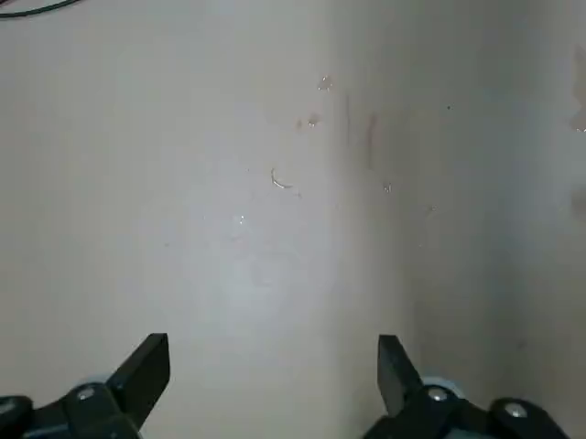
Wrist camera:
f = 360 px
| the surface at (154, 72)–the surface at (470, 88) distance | 45.5 cm |
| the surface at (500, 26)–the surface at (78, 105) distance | 61.6 cm |
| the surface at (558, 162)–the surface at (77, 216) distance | 73.6 cm |
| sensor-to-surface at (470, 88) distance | 49.5 cm |
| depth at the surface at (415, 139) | 51.3 cm |
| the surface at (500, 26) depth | 47.8 cm |
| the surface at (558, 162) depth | 50.7 cm |
